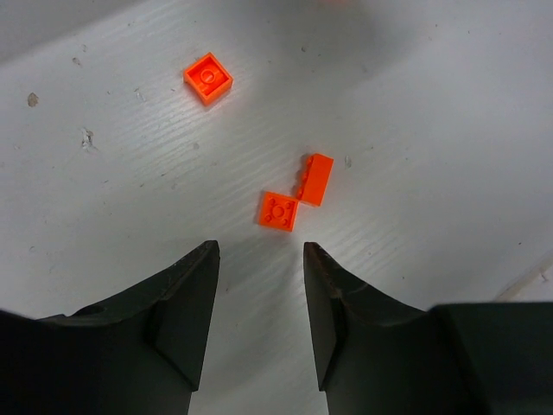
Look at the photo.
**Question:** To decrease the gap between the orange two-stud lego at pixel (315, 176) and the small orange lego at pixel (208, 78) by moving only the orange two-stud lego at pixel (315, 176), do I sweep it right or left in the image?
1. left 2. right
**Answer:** 1.

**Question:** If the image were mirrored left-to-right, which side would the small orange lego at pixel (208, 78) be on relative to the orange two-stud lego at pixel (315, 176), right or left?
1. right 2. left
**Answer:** 1.

